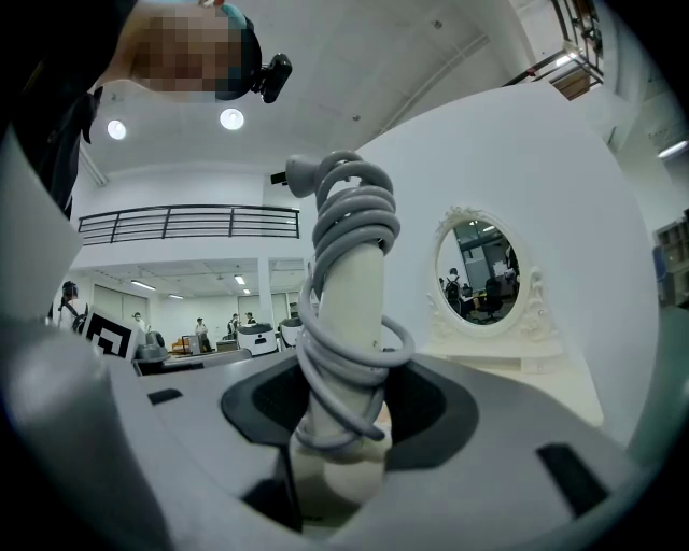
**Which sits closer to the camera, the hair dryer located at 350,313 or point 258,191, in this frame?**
the hair dryer located at 350,313

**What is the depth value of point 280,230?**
369.7 centimeters

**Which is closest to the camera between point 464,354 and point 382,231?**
point 382,231

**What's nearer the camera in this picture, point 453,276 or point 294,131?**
point 453,276

